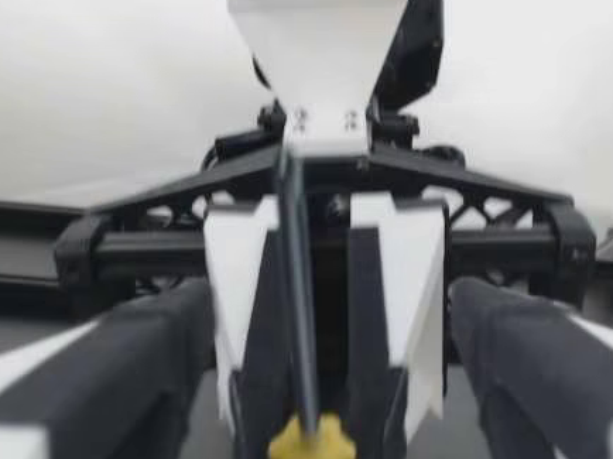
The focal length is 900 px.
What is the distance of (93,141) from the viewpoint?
3.088 ft

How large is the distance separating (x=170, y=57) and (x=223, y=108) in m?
0.075

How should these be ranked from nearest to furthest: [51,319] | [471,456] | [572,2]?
[471,456]
[51,319]
[572,2]

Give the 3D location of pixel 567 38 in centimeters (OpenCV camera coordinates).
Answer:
(25.0, -18.4, 86.2)

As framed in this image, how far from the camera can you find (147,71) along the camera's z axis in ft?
3.032

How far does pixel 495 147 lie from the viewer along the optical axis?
3.006ft

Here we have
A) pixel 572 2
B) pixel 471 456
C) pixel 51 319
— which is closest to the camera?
pixel 471 456

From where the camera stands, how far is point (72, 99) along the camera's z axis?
92.3 cm

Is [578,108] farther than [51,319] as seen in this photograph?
Yes

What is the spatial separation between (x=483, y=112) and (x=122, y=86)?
0.366 meters

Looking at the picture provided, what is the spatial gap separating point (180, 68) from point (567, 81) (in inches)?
15.22

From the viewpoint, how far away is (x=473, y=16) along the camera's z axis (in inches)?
34.44

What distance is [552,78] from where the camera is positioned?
0.878m

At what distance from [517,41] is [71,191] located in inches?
18.90

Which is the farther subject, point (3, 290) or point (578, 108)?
point (578, 108)

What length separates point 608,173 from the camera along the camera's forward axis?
0.896 metres

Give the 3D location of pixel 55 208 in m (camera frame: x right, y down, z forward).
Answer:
(-0.243, -0.020, 0.888)

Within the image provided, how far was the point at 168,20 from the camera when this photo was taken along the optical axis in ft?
2.978

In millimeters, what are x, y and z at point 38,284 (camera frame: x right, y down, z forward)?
(-213, 44, 727)

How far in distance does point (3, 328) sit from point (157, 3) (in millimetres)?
376

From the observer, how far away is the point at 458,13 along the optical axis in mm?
877

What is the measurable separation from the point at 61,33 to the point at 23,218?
185mm
